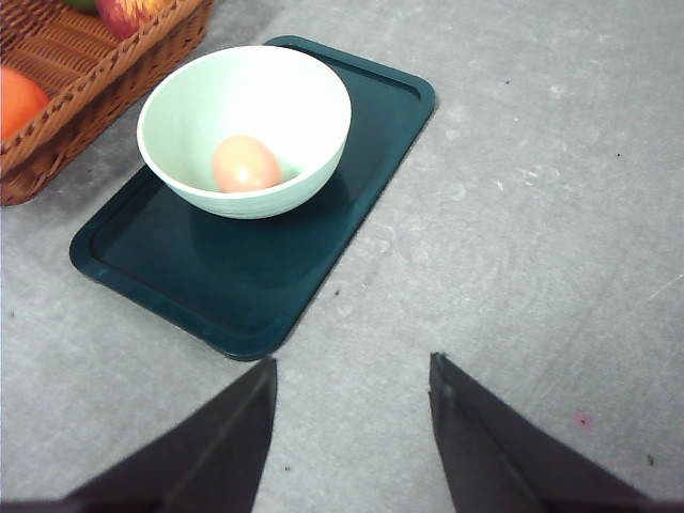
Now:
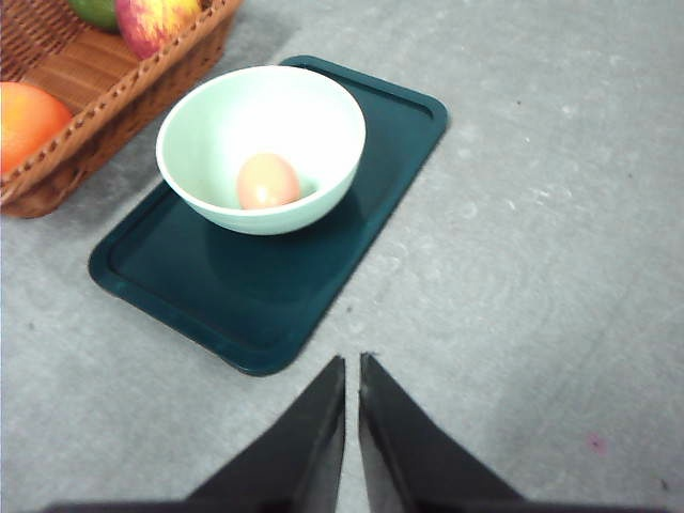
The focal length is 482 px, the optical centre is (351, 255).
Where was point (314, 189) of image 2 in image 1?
[297, 172]
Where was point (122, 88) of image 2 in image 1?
[101, 69]
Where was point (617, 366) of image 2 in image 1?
[605, 344]
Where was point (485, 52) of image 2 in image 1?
[473, 32]
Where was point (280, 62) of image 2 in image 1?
[264, 42]
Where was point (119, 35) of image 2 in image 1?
[97, 16]
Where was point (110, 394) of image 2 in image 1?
[95, 382]
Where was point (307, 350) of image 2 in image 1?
[295, 334]
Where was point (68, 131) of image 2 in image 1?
[46, 115]
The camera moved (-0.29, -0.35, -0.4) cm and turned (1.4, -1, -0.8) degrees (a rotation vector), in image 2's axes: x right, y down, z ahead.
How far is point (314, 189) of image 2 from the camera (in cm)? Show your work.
Match in image 1: (297, 172)
Lens distortion: small
With the camera's turn undone = (297, 172) rotated by (-1.4, 1, 0.8) degrees = (307, 184)
Disparity in x = 307 - 314 = -7 px, too small to triangulate
Estimated depth ~ 35.3 cm
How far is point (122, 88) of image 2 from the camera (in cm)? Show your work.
Match in image 1: (101, 69)
Lens distortion: small
With the camera's turn undone = (101, 69) rotated by (-1.4, 1, 0.8) degrees = (116, 81)
Disparity in y = 81 - 88 = -7 px, too small to triangulate
Estimated depth ~ 34.0 cm
